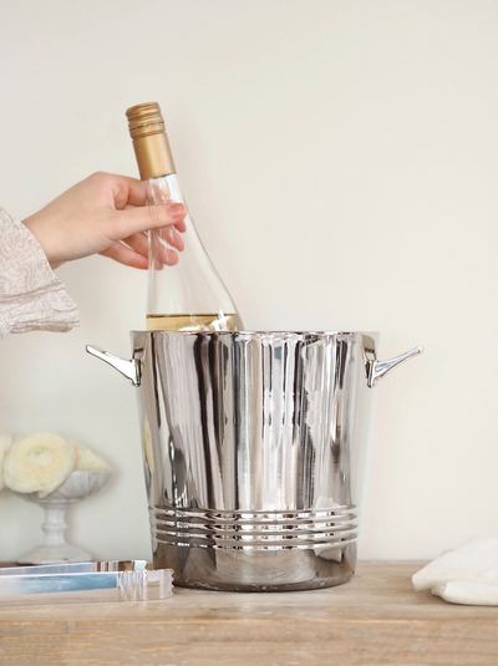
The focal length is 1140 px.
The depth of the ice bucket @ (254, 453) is 86.4 centimetres.
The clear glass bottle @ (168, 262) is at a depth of 101.2 centimetres.
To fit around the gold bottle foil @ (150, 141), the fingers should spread 2.8 centimetres.
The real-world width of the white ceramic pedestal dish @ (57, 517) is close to 9.1 centimetres.
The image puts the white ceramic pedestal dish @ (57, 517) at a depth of 102.8 centimetres.
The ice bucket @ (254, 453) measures 19.7 centimetres across.
